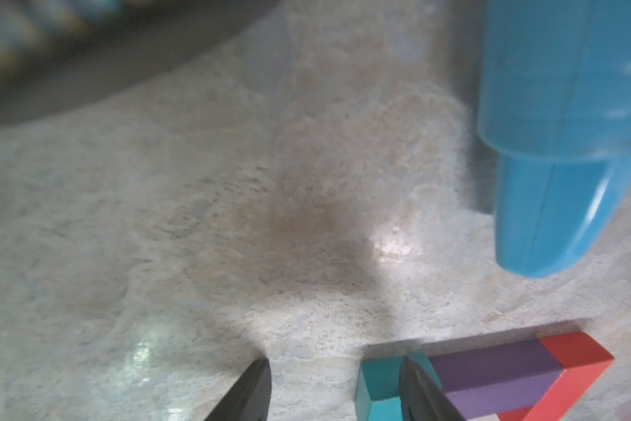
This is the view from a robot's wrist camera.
The left/right displacement of the purple block at (494, 379) relative to the tool tip is 0.06m right.
Checking the teal block at (378, 411) against the red block at (585, 359), the one nearer my gripper is the teal block.
